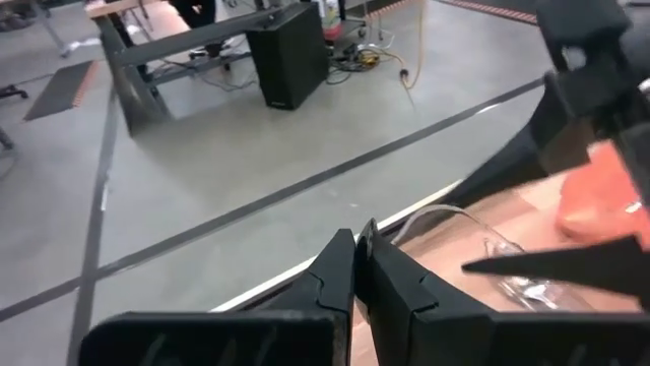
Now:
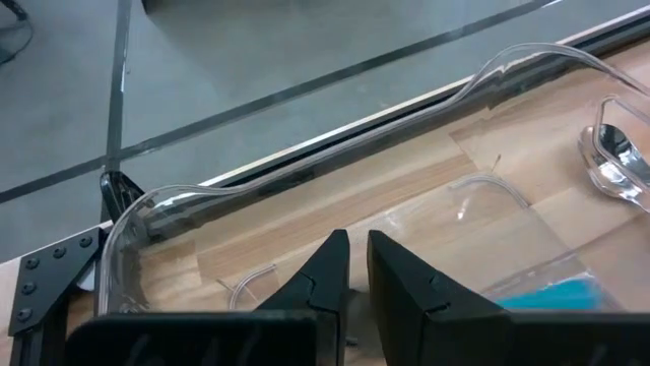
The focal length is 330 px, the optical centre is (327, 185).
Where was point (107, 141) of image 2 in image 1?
[83, 261]
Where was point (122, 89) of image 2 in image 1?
[103, 208]
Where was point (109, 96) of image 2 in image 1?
[88, 214]
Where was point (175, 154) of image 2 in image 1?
[154, 269]
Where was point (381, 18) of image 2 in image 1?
[344, 130]
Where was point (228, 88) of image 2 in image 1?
[207, 201]
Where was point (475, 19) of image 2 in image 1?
[425, 126]
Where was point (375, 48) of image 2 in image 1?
[342, 155]
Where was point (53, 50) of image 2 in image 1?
[36, 175]
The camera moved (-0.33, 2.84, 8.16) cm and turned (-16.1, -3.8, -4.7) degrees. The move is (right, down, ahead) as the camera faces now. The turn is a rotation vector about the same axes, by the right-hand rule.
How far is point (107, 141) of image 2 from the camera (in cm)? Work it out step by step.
Match in image 1: (83, 261)
Lens distortion: small
With the camera's turn undone = (83, 261) rotated by (16.1, 3.8, 4.7) degrees = (117, 148)
Disparity in x = 117 - 107 = 10 px
Pixels from centre = 117 - 327 = -210 px
Depth = (focal length * move right - pixels from centre * move ahead) / disparity = (330 * (-0.33) - (-210) * 8.16) / 10 = (-108.9 - (-1713.6)) / 10 = 1604.7 / 10 = 160.5 cm
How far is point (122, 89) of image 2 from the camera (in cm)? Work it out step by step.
Match in image 1: (103, 208)
Lens distortion: small
With the camera's turn undone = (103, 208) rotated by (16.1, 3.8, 4.7) degrees = (131, 98)
Disparity in x = 131 - 122 = 9 px, too small to triangulate
Depth by eye ~ 181.6 cm
